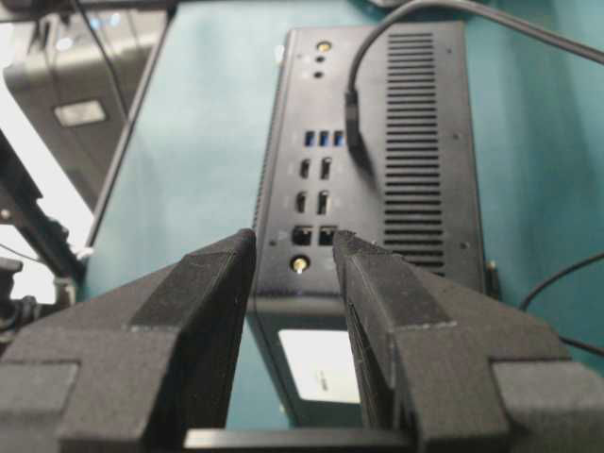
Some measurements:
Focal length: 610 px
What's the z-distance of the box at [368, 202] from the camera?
32.0 cm
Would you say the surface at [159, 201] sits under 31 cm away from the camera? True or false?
false
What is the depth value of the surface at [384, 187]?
32.5 cm
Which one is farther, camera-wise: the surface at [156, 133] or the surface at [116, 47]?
the surface at [116, 47]
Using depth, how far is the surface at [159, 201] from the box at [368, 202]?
30.9 cm
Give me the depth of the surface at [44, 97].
117.6 cm
